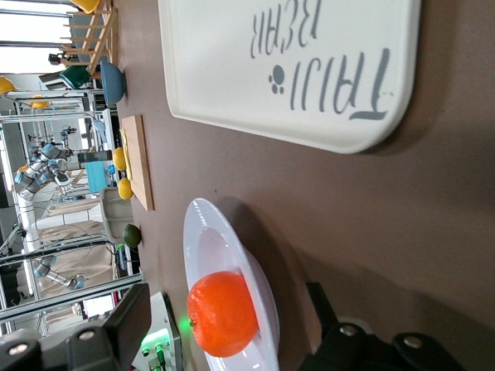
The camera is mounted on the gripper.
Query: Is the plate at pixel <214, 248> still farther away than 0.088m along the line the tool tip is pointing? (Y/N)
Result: Y
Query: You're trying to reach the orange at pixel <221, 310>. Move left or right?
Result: left
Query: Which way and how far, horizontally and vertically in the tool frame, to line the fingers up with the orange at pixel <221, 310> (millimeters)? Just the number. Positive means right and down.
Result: -10, 65
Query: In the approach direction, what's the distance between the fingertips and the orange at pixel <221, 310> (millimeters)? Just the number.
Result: 96
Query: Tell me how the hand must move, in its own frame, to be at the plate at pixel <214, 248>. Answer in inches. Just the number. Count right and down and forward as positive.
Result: -1.0, 1.6, 7.1
